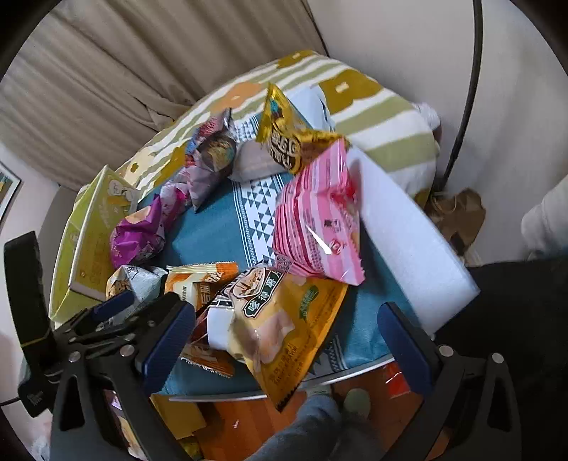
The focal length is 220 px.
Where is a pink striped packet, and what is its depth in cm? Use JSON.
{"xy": [316, 216], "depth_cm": 14.9}
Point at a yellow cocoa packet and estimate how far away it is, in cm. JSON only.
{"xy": [284, 314], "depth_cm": 13.8}
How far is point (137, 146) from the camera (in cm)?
120.8
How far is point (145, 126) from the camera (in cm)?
108.0
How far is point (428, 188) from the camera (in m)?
0.483
